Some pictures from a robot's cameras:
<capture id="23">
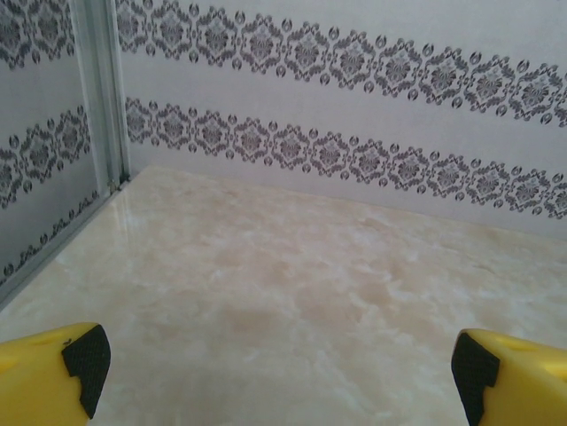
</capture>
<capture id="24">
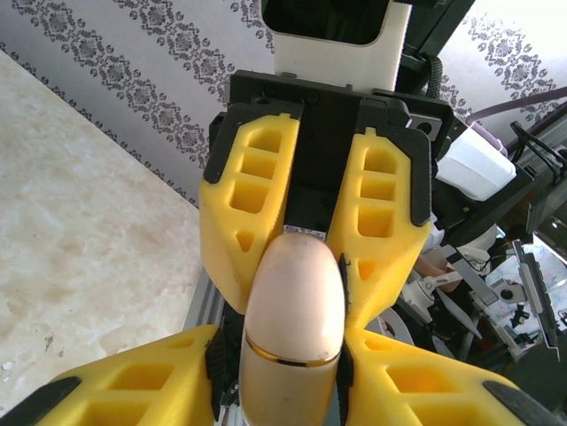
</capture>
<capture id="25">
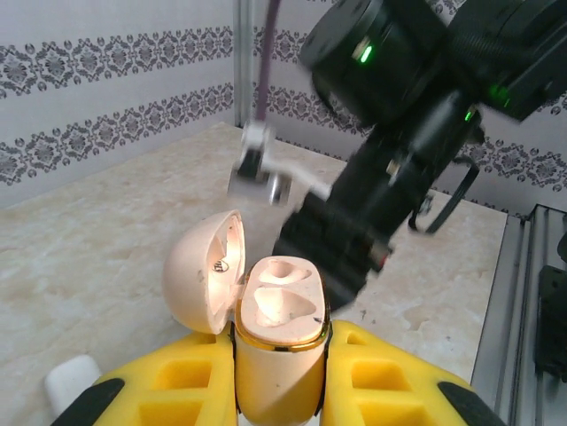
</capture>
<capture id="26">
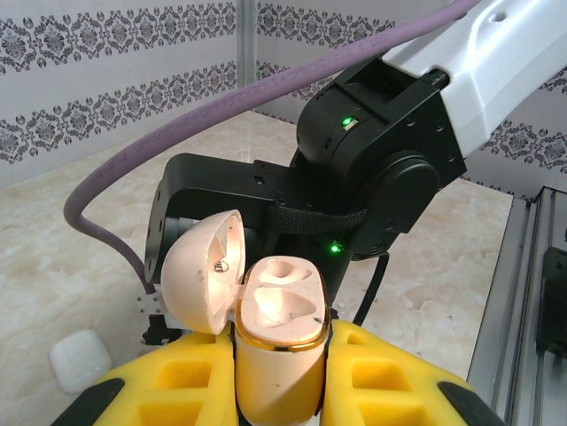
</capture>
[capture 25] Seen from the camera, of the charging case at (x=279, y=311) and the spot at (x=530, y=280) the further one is the spot at (x=530, y=280).
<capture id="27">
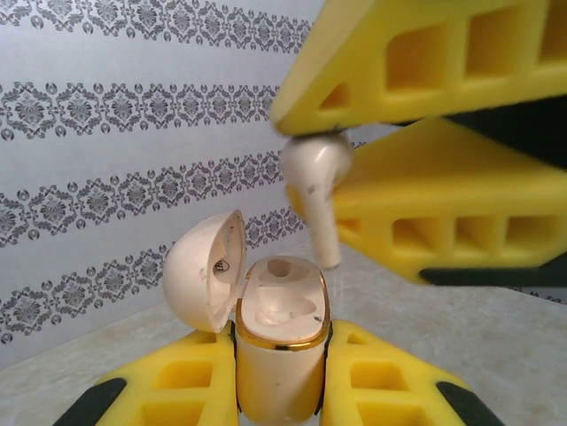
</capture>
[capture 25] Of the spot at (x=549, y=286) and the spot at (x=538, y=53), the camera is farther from the spot at (x=549, y=286).
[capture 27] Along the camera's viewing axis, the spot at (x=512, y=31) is 53 mm out.
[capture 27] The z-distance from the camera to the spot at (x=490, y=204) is 70 mm.
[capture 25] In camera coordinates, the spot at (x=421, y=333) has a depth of 412 mm.
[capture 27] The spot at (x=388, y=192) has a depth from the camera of 77 mm.
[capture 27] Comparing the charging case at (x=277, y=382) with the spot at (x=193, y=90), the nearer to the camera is the charging case at (x=277, y=382).
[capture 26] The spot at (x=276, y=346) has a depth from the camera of 72 mm.
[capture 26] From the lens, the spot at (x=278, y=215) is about 171 mm away.
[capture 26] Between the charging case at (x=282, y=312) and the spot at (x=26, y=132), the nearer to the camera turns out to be the charging case at (x=282, y=312).
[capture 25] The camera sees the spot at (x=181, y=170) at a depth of 715 mm.
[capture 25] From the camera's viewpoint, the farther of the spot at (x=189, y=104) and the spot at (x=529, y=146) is the spot at (x=189, y=104).
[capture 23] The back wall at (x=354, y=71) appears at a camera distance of 460 mm.
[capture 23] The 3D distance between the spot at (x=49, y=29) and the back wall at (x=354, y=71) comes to 372 mm.
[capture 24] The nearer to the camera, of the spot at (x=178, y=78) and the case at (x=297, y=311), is the case at (x=297, y=311).
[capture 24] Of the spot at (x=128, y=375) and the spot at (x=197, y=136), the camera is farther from the spot at (x=197, y=136).
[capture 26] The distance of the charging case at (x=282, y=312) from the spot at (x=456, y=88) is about 128 mm.
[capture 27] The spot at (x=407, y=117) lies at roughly 63 mm from the camera.
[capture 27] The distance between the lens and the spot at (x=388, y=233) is 79 mm.
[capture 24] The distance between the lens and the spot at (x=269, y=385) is 73 mm.
